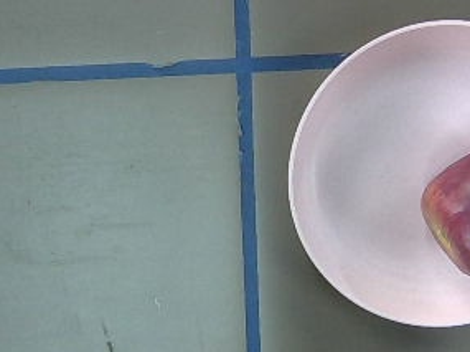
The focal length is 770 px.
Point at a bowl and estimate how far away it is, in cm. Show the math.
Position in the image: (434, 91)
Endpoints: (444, 20), (444, 326)
Size in the image = 326 - 20 = 306 px
Actual size ≈ 19.3 cm
Depth = focal length × actual size / size in the image = 770 × 19.3 / 306 = 48.6 cm
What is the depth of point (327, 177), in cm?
50.3
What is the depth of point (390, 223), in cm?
51.0
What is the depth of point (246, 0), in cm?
49.1
